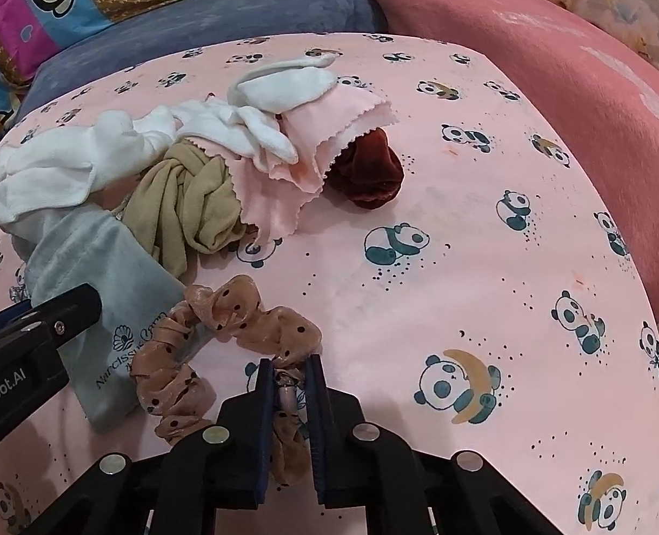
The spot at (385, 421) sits 4.4 inches from the camera.
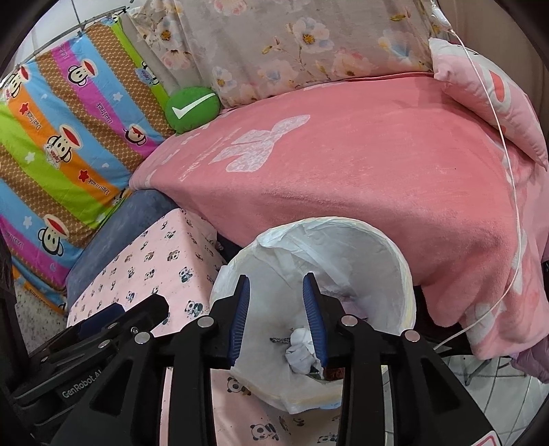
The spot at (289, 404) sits 5.9 inches from the camera.
